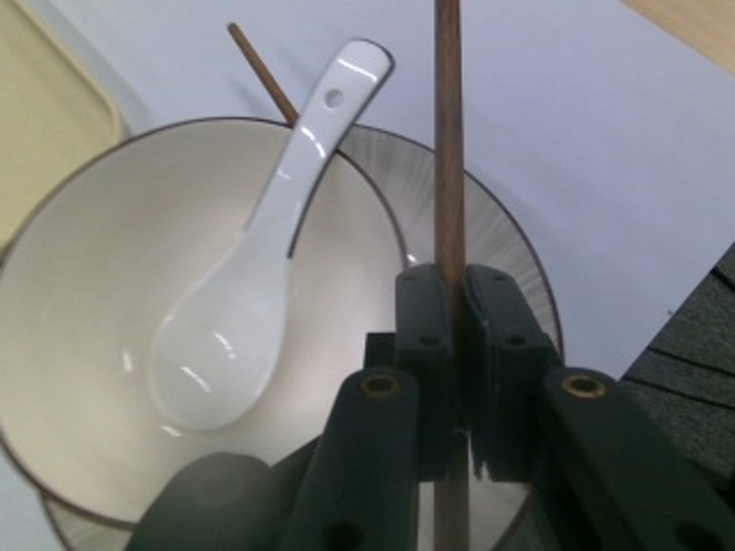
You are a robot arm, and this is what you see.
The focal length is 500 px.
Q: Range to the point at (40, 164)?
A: I'd say 238 mm.
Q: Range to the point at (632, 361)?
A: I'd say 190 mm.
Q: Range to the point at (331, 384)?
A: I'd say 176 mm.
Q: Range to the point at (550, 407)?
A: I'd say 66 mm.
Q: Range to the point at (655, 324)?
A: I'd say 194 mm.
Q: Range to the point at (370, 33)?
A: I'd say 252 mm.
